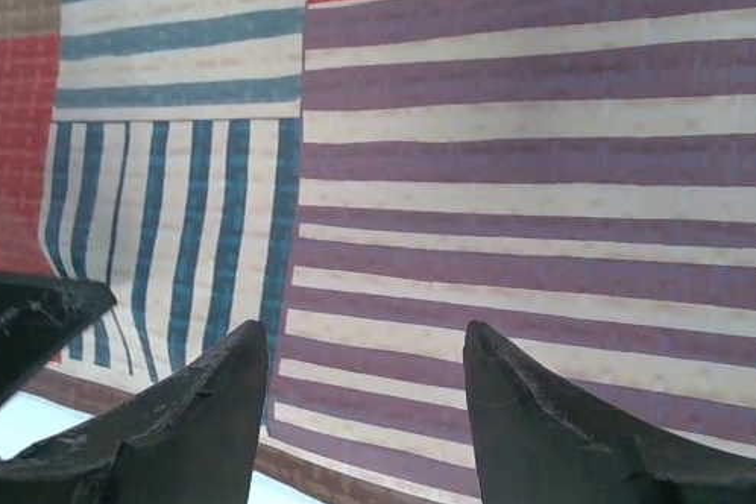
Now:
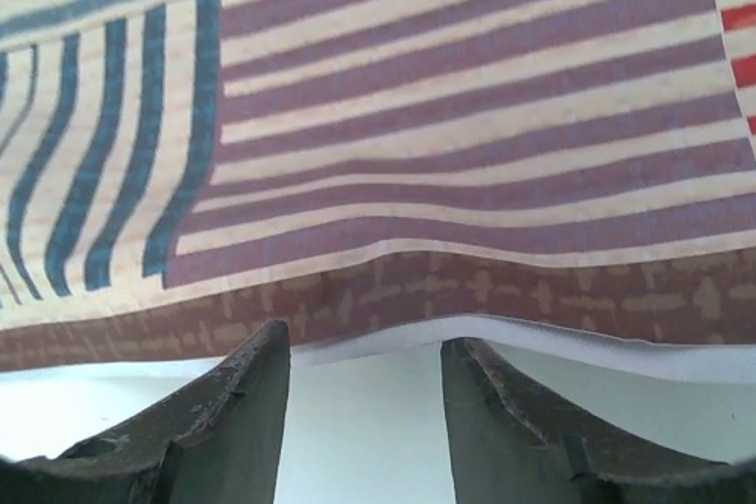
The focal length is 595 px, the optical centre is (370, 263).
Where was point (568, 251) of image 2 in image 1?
hidden
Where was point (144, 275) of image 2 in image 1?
hidden
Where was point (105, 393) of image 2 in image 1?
hidden
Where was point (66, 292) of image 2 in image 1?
hidden
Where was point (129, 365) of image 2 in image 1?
hidden
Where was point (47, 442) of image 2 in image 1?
hidden
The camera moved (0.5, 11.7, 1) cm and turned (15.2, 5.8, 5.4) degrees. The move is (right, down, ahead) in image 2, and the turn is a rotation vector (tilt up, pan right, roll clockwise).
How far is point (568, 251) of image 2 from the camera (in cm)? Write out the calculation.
In image 1: hidden, so can't triangulate
Depth by eye ≈ 16.4 cm
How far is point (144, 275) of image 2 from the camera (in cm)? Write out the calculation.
In image 1: hidden, so can't triangulate
Depth by eye ≈ 20.4 cm
